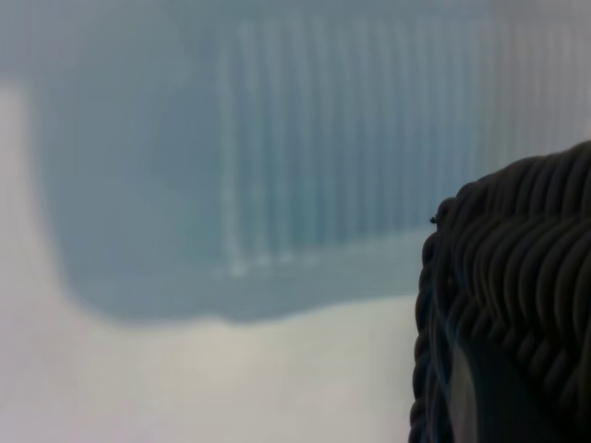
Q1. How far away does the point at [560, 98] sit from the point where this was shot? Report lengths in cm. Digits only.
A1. 21.0

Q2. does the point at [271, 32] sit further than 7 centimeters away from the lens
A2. yes

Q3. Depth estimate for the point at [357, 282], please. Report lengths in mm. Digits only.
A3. 189

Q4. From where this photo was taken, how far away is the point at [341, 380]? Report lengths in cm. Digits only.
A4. 19.3

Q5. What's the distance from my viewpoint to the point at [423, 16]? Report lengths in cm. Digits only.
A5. 17.4

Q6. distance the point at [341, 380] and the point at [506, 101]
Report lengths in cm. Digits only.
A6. 13.3

